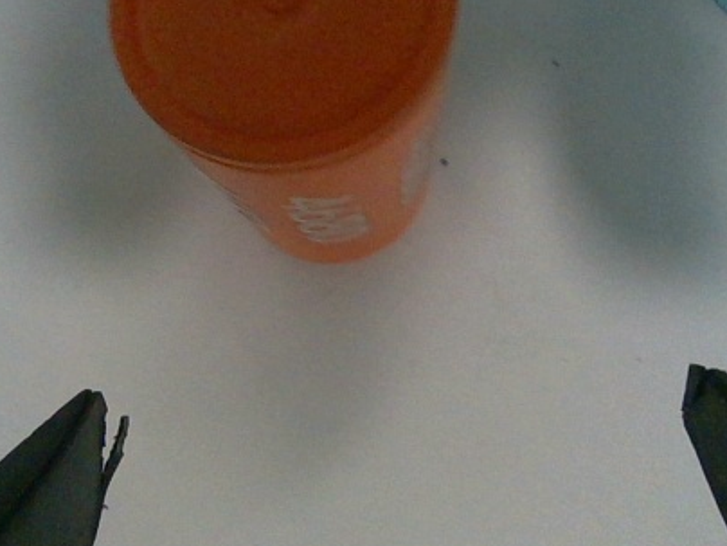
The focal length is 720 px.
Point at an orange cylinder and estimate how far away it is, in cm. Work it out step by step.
Pixel: (281, 9)
Edges: (109, 15), (443, 72)
Apparent size = sqrt((443 - 109)^2 + (72 - 15)^2) = 339 px
True size: about 4.6 cm
Depth = focal length * true size / apparent size = 720 * 4.6 / 339 = 9.8 cm
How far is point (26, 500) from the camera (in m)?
0.076
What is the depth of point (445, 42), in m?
0.092
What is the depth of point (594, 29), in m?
0.176
